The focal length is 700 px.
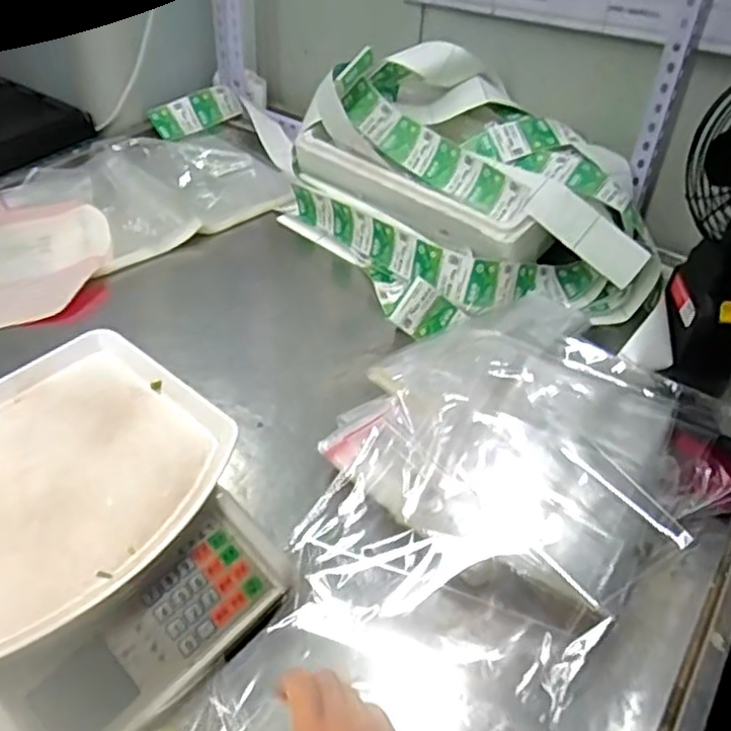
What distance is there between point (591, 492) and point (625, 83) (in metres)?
0.598

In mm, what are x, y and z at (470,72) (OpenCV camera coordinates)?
(154, -430, 1030)

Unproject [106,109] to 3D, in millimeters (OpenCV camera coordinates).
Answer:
(-453, -448, 1231)

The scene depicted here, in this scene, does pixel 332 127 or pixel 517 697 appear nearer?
pixel 517 697

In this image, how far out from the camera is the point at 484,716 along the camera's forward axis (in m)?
0.551

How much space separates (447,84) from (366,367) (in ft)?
1.559

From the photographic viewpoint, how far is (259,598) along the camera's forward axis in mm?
576

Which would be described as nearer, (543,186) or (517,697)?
(517,697)

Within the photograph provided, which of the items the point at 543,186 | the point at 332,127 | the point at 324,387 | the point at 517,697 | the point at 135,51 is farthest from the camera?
the point at 135,51

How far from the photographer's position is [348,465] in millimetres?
678

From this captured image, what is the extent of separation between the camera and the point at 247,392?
821mm

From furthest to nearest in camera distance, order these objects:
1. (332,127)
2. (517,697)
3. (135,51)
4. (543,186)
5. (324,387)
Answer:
1. (135,51)
2. (332,127)
3. (543,186)
4. (324,387)
5. (517,697)

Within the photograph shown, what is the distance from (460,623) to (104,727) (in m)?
0.281

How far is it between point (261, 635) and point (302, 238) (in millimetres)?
635

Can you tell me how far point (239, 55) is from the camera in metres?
1.262

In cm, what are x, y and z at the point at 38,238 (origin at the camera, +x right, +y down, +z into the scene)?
(-46.0, -17.9, 98.9)

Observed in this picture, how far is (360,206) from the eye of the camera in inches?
38.99

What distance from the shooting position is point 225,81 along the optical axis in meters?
1.283

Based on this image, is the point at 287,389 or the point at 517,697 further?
the point at 287,389

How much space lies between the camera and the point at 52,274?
3.055 feet

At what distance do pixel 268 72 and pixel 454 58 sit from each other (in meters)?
0.499

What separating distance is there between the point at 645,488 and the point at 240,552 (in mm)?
370

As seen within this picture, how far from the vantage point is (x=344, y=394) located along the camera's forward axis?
2.642 feet
